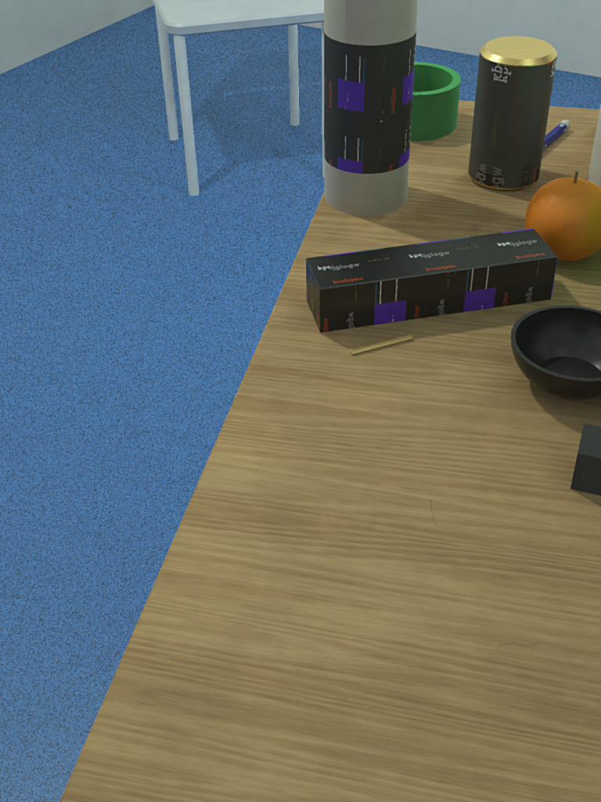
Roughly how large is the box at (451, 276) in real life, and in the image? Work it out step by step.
True size ≈ 19.0 cm
Endpoints: (307, 296), (557, 263)
Size in the image = √((557 − 307)² + (296 − 263)²) = 252 px
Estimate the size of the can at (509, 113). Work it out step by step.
True size ≈ 13.4 cm
Endpoints: (498, 190), (521, 36)
Size in the image = √((521 − 498)² + (190 − 36)²) = 156 px
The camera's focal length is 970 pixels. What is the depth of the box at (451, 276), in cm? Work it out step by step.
Depth = focal length × true size ÷ size in the image = 970 × 19.0 ÷ 252 = 73.1 cm
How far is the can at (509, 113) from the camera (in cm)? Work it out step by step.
Depth = focal length × true size ÷ size in the image = 970 × 13.4 ÷ 156 = 83.3 cm
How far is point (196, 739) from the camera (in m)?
0.460
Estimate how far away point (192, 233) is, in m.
2.493
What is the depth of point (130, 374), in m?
2.027
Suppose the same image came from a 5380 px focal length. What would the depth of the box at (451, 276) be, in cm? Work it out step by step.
Depth = focal length × true size ÷ size in the image = 5380 × 19.0 ÷ 252 = 405.6 cm
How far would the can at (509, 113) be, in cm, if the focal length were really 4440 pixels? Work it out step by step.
Depth = focal length × true size ÷ size in the image = 4440 × 13.4 ÷ 156 = 381.4 cm
